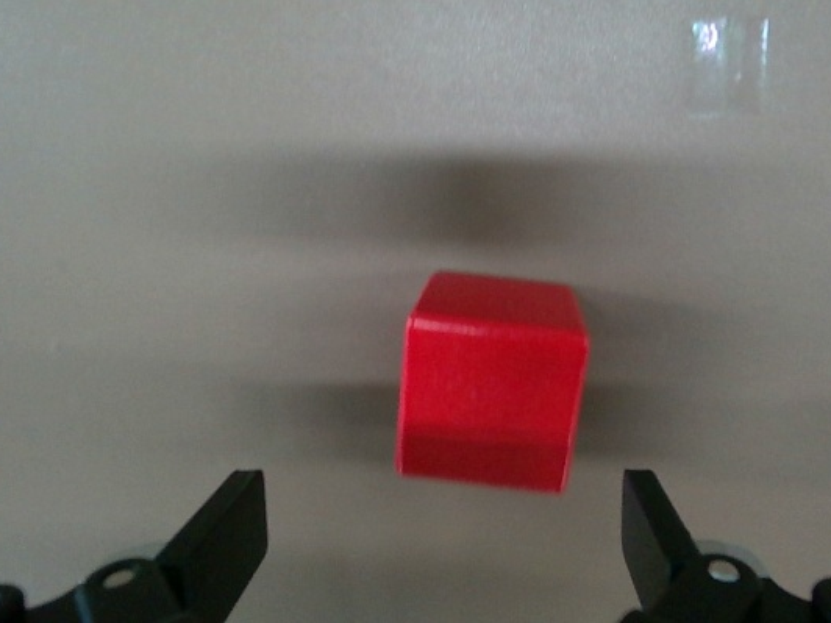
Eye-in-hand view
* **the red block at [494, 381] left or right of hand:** right
